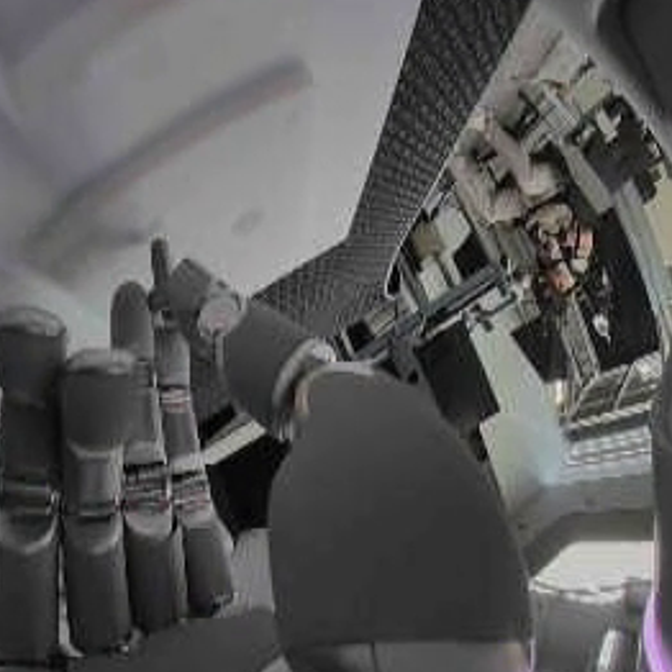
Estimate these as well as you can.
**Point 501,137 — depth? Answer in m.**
Around 1.997 m.

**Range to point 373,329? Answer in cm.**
Around 194.1 cm.

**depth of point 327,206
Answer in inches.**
Around 8.3 in.

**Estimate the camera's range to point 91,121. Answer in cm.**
Around 7.2 cm.

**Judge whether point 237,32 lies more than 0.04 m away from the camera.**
Yep.

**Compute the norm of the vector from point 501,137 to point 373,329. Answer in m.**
Around 1.288 m.

